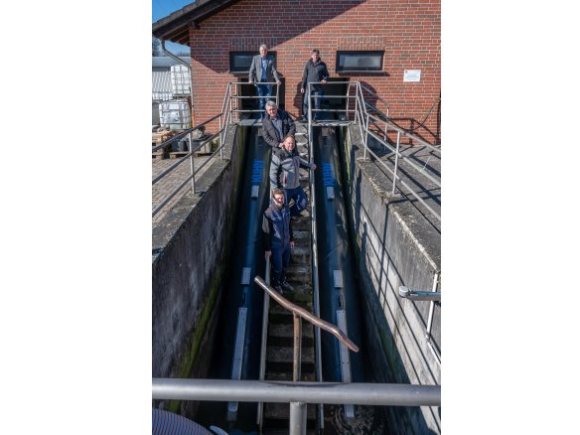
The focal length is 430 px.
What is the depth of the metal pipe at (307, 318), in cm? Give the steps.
Opposite edges: (254, 281), (359, 349)
True size ≈ 43.5 cm
Apparent size = √((359 − 254)² + (349 − 281)²) = 125 px
Depth = focal length × true size ÷ apparent size = 430 × 43.5 ÷ 125 = 149.6 cm
